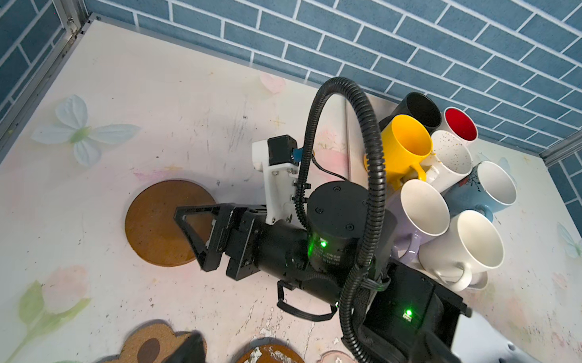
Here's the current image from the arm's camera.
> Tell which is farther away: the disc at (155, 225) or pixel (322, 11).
The more distant is pixel (322, 11).
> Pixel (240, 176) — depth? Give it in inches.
I'd estimate 16.8 in.
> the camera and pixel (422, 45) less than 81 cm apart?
Yes
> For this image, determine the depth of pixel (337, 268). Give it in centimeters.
I'd estimate 19.5 cm.
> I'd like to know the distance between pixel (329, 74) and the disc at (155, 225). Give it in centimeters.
44.9 cm
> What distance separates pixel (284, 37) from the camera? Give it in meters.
0.536 m or so.
